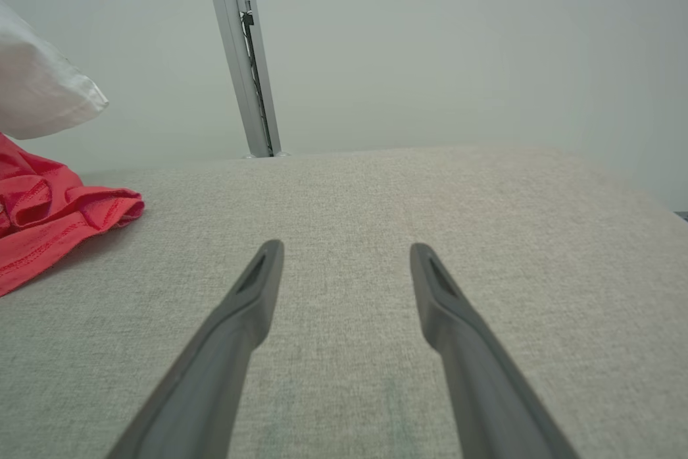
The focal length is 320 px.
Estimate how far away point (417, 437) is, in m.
0.129
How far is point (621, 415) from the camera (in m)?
0.131
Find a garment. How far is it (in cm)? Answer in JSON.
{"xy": [3, 211], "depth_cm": 21.0}
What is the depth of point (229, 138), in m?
0.620
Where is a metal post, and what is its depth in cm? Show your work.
Position in the image: (247, 80)
Edges: (231, 80), (268, 74)
Size in pixels = √((268 - 231)² + (80 - 74)²) = 37 px
Actual size ≈ 6.5 cm
Depth = focal length · actual size / size in pixels = 320 · 6.5 / 37 = 56.2 cm
